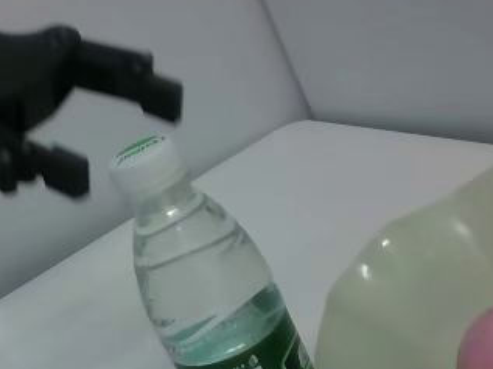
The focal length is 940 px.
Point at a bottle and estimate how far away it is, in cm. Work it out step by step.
Position in the image: (237, 351)
Edges: (163, 344), (275, 284)
Span in the image = sqrt((275 - 163)^2 + (344 - 284)^2) = 127 px
True span: about 5.8 cm
Distance from the camera = focal length * true span / span in the image = 940 * 5.8 / 127 = 42.9 cm
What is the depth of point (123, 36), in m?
0.858
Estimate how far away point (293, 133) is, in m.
0.890
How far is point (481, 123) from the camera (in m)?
0.696
